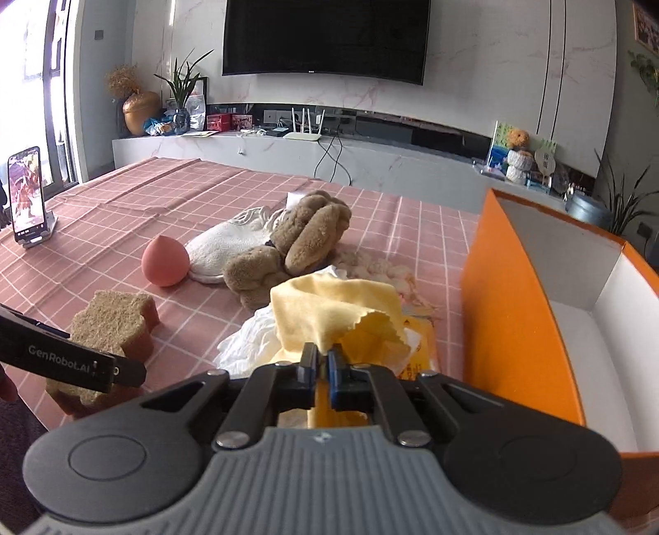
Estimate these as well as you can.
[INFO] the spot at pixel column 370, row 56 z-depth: 1.3 m
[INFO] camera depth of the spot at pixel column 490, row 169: 1.4 m
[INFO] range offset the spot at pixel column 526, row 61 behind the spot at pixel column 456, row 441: 1.0 m
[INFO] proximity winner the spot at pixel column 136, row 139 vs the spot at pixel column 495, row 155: The spot at pixel column 495, row 155
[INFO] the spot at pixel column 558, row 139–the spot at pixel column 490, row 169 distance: 0.5 m
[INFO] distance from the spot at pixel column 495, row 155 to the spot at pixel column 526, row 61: 0.6 m
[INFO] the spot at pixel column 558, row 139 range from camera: 1.2 m
